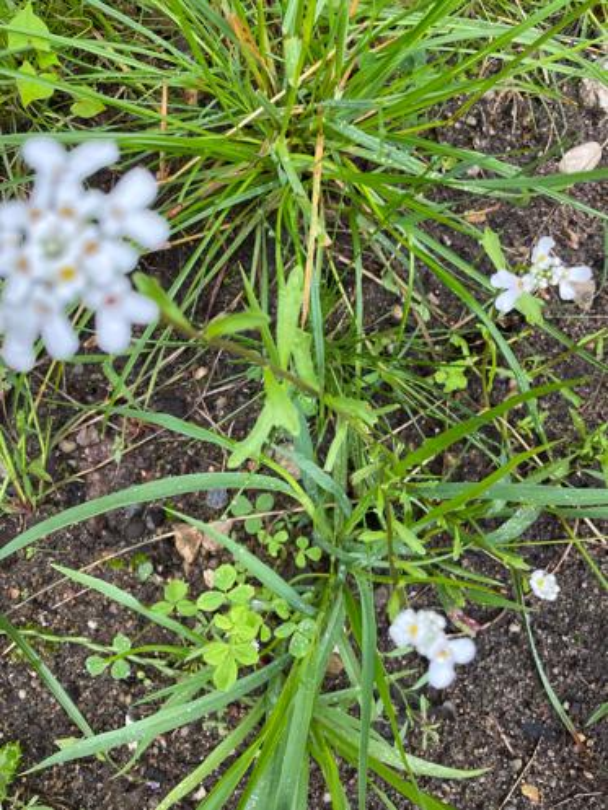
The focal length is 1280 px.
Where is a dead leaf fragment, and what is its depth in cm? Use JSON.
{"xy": [186, 543], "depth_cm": 36.0}
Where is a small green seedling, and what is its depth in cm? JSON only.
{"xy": [225, 590], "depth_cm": 34.1}
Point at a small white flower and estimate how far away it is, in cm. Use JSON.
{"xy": [416, 629], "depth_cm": 27.3}
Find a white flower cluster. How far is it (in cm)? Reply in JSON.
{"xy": [540, 277], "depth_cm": 32.2}
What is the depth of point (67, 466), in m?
0.364
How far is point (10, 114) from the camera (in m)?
0.368
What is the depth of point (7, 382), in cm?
36.0
